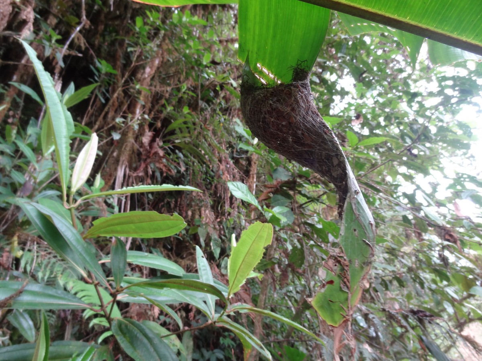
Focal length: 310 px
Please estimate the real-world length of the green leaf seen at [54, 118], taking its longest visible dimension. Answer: about 16.6 cm
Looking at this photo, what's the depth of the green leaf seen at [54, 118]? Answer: about 31.6 cm
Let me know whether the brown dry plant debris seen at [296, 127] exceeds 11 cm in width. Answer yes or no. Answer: no
